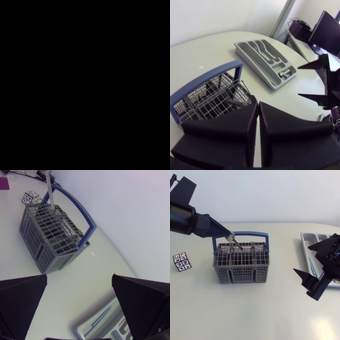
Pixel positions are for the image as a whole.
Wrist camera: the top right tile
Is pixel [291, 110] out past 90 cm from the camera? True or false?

false

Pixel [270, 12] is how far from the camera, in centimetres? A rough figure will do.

101 cm

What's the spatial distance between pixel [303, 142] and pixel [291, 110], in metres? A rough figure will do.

0.49 m

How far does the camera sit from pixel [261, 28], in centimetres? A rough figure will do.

112 cm

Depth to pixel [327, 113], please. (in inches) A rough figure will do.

22 in

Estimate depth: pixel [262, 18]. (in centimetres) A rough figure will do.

100 cm

